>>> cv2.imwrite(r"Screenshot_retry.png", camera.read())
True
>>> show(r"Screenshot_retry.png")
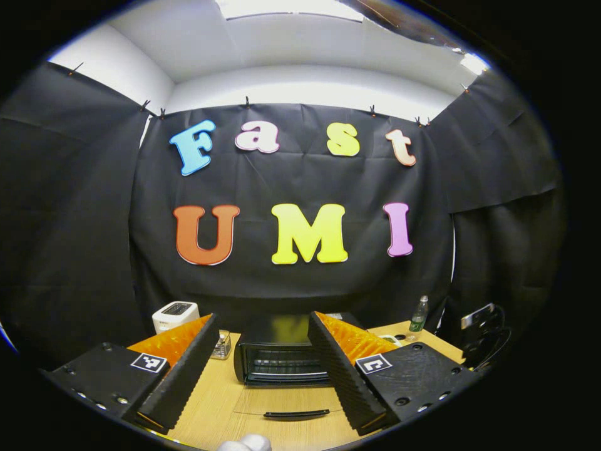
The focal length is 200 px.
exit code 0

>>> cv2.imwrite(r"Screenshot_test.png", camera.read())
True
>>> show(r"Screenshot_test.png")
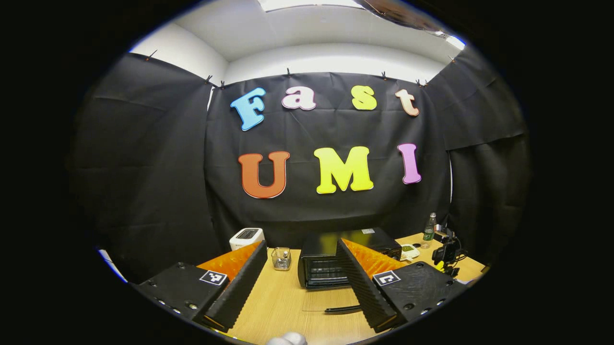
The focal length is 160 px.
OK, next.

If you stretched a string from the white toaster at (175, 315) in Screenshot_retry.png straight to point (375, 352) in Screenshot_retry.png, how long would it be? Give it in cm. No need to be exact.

~62cm

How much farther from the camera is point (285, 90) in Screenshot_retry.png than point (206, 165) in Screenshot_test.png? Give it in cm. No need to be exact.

22cm

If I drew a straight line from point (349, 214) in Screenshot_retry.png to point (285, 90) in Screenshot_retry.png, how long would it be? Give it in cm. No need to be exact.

~99cm

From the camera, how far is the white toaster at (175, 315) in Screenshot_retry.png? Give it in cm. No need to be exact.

~47cm

